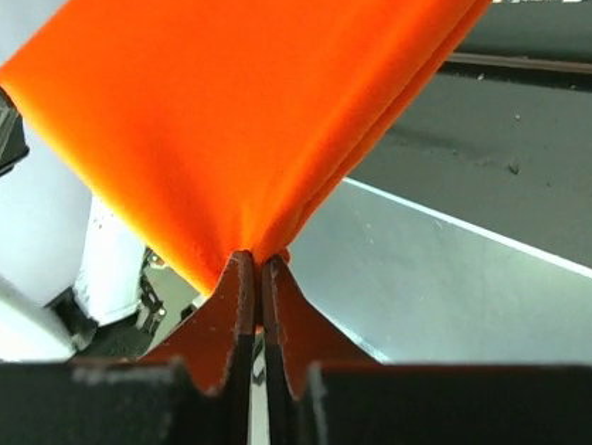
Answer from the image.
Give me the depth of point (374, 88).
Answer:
~0.162 m
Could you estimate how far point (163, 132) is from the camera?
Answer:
~0.195 m
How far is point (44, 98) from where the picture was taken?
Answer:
~0.229 m
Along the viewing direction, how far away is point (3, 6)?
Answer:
~0.672 m
